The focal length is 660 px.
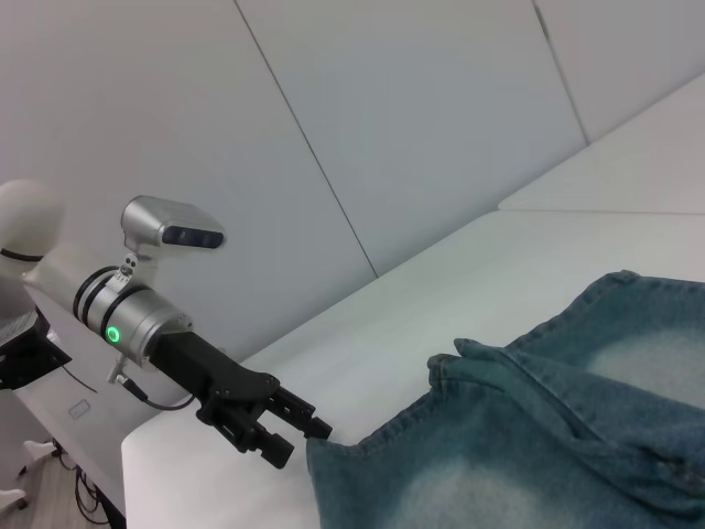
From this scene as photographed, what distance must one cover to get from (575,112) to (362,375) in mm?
605

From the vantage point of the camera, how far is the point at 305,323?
3.011 ft

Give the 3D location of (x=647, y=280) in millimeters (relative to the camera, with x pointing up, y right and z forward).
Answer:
(-12, 234, 547)

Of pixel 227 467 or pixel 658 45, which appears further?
pixel 658 45

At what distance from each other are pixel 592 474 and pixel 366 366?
0.333 m

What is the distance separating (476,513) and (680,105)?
83.8 cm

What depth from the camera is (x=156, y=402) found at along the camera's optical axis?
2.922ft

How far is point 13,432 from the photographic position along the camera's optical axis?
303.2cm

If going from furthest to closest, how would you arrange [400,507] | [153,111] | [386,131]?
[386,131], [153,111], [400,507]

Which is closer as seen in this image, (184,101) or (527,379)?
(527,379)

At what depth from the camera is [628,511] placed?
0.345 m

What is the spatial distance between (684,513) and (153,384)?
2.322ft

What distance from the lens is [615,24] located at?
103.5 cm

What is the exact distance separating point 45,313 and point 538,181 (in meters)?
0.704

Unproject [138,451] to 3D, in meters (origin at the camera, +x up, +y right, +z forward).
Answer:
(-0.215, -0.257, 0.782)

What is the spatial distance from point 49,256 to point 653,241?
0.554 meters

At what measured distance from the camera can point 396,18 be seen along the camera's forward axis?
920mm

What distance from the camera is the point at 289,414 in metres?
0.556

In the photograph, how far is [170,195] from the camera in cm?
85.8

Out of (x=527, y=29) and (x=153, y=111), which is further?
(x=527, y=29)

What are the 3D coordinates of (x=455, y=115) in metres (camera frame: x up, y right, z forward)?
(0.220, 0.140, 0.976)

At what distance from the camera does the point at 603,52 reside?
1.037 metres

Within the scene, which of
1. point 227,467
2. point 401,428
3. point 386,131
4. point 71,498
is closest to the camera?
point 401,428
